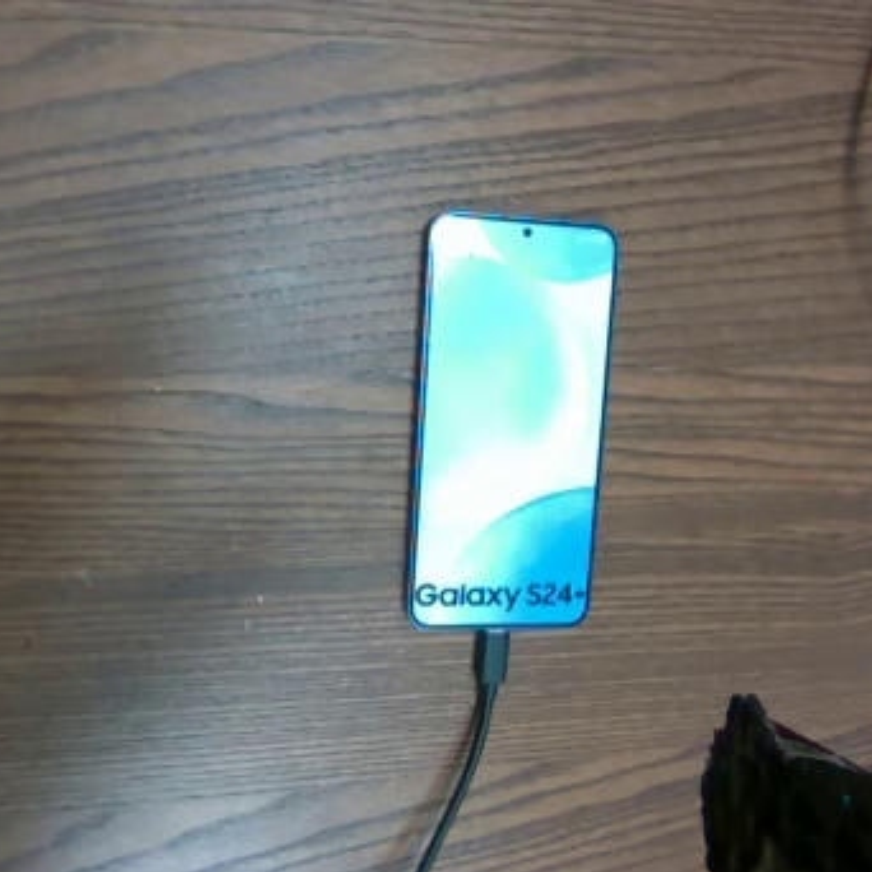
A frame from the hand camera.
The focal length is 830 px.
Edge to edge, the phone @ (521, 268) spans 7.5 centimeters.
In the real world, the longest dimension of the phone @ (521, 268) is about 15.8 centimeters.
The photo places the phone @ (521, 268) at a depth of 31.1 centimeters.
